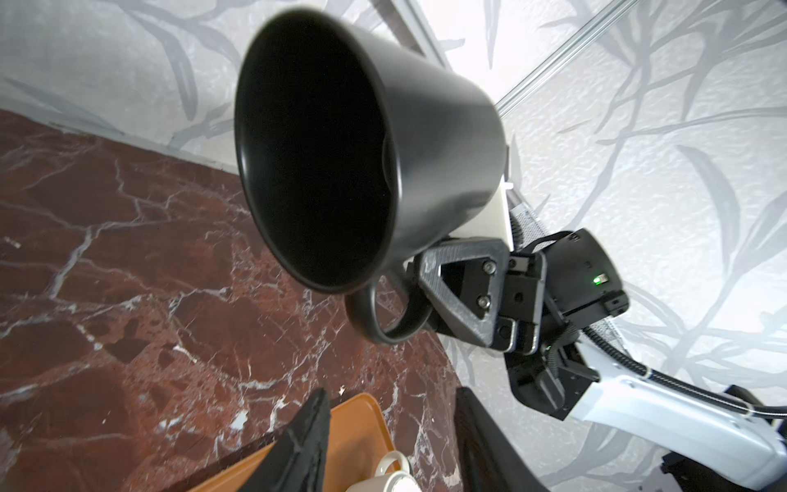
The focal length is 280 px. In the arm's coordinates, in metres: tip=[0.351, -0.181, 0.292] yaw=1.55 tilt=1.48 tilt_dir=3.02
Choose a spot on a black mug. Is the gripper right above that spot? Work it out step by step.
Black mug: at (392, 140)
Spot straight below the gripper: below the picture
Error right in the picture ≈ -0.056 m
Error up in the picture ≈ 0.017 m
Picture right, in the arm's axes = (cos(yaw), sin(yaw)) = (cos(1.55), sin(1.55)) = (0.021, 1.000)
Picture up, in the arm's axes = (-sin(yaw), cos(yaw)) = (-1.000, 0.021)
Move = error right × picture right + error up × picture up = -0.056 × (0.021, 1.000) + 0.017 × (-1.000, 0.021) = (-0.018, -0.056) m
New position = tip + move = (0.351, -0.181) + (-0.018, -0.056) = (0.333, -0.237) m
Distance to move = √((-0.018)² + (-0.056)²) = 0.059 m
Lined up (within 0.02 m)? 0.059 ≥ 0.02, so no
